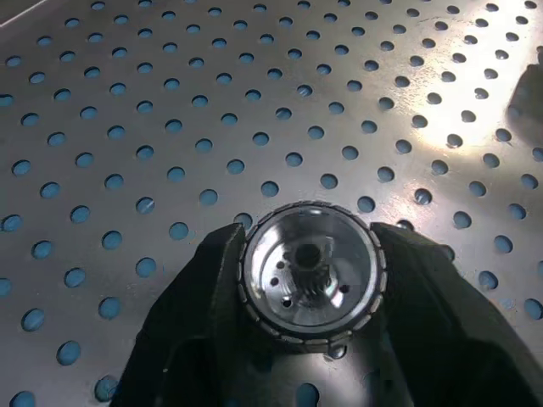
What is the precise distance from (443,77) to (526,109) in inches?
1.43

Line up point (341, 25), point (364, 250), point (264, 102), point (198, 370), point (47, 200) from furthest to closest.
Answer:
point (341, 25) → point (264, 102) → point (47, 200) → point (364, 250) → point (198, 370)

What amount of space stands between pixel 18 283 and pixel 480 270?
14.7 centimetres

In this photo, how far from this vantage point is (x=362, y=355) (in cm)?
9.5

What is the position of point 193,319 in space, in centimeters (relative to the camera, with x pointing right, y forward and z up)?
(-1.6, 6.5, -2.2)

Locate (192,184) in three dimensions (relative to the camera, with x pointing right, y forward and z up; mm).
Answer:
(-28, 119, 7)

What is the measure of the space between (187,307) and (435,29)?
16.8cm

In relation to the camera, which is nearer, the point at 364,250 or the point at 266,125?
the point at 364,250

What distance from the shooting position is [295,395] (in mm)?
91

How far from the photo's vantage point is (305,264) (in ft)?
0.295

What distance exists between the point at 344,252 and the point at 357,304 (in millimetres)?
14

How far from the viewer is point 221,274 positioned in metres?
0.080

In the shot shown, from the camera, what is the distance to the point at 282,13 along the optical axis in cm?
15.8

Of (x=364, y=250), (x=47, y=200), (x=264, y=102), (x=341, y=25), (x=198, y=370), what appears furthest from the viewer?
(x=341, y=25)

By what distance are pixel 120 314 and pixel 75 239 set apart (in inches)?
1.18

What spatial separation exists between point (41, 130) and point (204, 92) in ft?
0.210

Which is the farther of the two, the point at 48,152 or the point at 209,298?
the point at 48,152

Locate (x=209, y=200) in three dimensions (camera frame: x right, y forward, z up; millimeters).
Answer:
(-22, 116, 2)

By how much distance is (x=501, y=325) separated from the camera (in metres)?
0.063

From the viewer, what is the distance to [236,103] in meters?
0.135

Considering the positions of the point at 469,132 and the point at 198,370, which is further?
the point at 469,132

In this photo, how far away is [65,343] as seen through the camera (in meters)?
0.096

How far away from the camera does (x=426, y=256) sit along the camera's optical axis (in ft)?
0.264
